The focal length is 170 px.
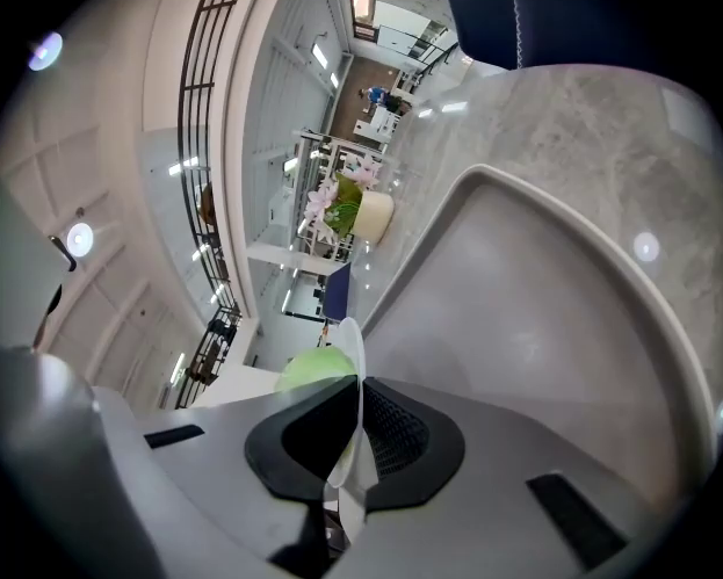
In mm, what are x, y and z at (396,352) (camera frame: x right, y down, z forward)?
(41, 73, 197)

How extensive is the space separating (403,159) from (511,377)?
0.509m

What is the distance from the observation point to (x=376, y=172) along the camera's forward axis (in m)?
0.388

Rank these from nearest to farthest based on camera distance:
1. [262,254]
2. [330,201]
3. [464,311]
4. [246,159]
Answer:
[464,311] → [330,201] → [246,159] → [262,254]

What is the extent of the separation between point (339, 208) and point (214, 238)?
13.432 ft

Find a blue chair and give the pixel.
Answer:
(568, 28)

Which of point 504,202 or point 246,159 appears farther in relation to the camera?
point 246,159

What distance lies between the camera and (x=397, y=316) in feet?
0.707

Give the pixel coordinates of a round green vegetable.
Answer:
(313, 369)

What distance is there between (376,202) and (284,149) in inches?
181.09

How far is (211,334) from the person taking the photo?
4084mm

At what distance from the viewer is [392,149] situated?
55.4 centimetres

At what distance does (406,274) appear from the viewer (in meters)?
0.199

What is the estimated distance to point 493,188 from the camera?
0.100 metres

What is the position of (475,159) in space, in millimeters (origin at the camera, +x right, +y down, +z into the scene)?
(121, -140, 145)

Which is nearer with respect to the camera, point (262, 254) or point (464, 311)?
point (464, 311)

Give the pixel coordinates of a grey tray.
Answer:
(533, 330)

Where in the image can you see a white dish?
(349, 355)

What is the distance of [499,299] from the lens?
3.47 inches

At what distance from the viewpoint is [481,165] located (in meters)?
0.101

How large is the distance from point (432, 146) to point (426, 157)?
21mm

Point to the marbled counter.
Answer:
[591,121]
